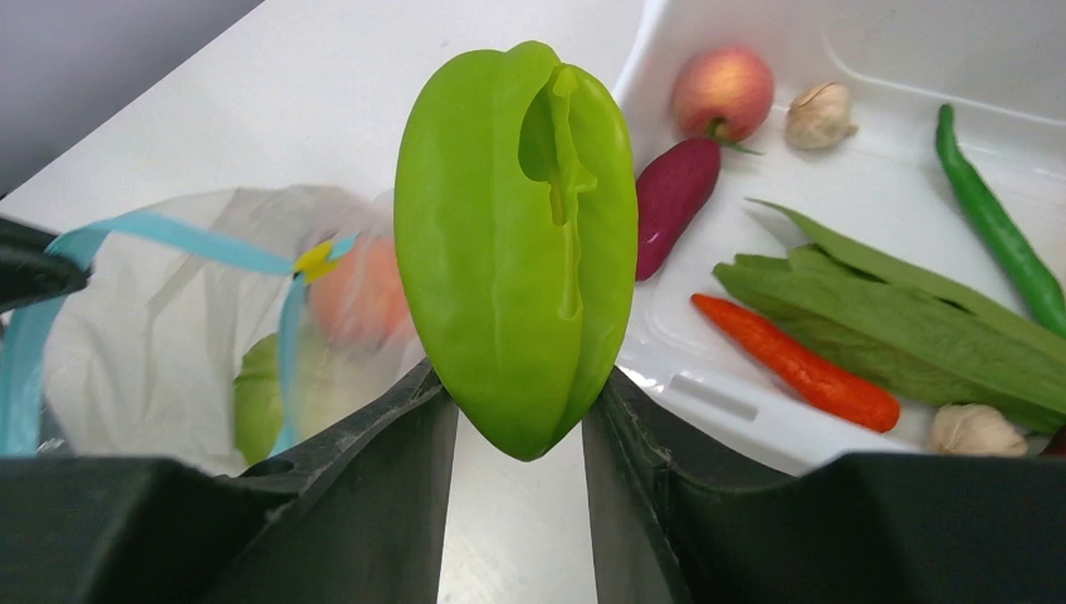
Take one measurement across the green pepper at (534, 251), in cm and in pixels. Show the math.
True size ≈ 4.3 cm
Edge pixels: (396, 251), (635, 251)
Apparent size = 635 - 396 = 239 px
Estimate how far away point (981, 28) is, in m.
0.340
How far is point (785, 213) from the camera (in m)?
0.380
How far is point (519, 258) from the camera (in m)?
0.089
